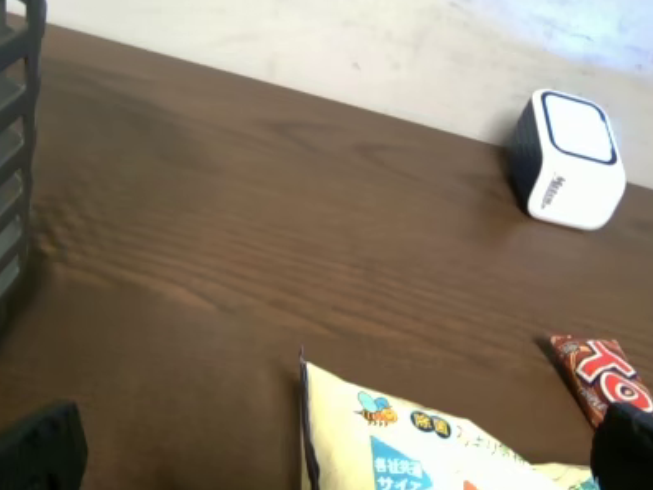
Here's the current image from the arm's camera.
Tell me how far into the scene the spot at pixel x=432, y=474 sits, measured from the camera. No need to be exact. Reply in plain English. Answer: The range from the camera to the spot at pixel x=432, y=474 is 20cm.
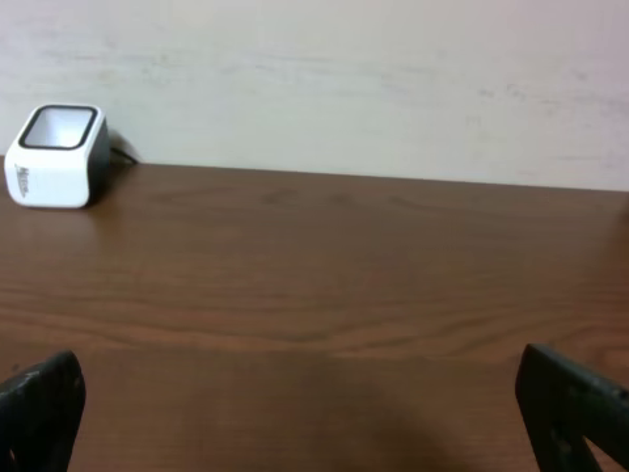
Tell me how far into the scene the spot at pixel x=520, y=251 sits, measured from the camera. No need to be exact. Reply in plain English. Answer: The range from the camera to the spot at pixel x=520, y=251 is 47cm.
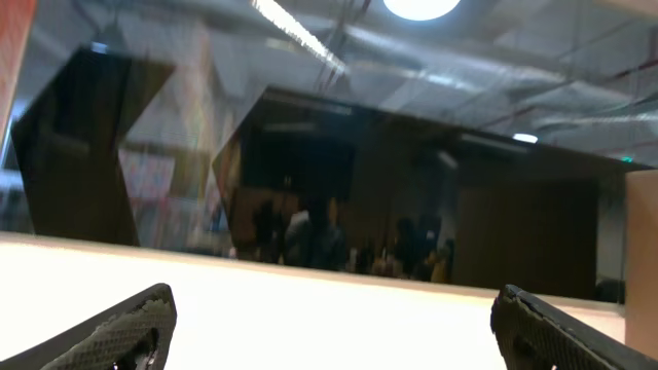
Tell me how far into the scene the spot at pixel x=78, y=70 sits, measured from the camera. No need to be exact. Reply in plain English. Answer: The range from the camera to the spot at pixel x=78, y=70 is 72cm.
